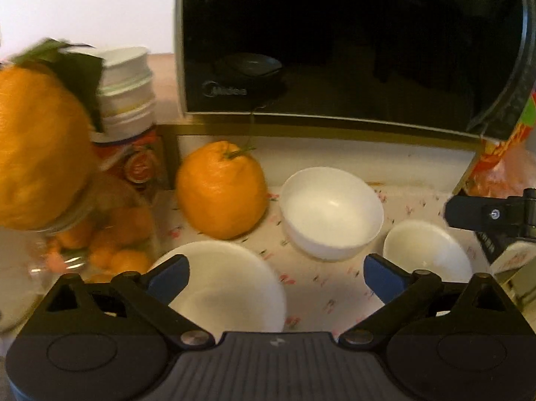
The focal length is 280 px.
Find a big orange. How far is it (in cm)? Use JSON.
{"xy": [221, 190], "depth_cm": 24.5}
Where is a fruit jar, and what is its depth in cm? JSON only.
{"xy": [103, 237], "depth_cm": 19.8}
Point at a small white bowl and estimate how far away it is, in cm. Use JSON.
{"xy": [333, 214], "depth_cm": 32.5}
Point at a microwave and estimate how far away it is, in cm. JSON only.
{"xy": [434, 35], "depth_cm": 20.6}
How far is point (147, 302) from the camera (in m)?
0.073
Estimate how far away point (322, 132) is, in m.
0.335
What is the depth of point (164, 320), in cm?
6.5
